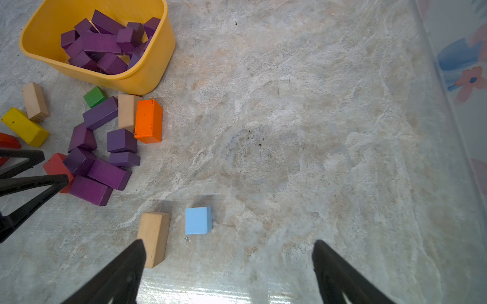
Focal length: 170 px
<question>Do you know how far the fingertips are from the shallow yellow storage bin at (157, 52)?</question>
<answer>12.4 inches.</answer>
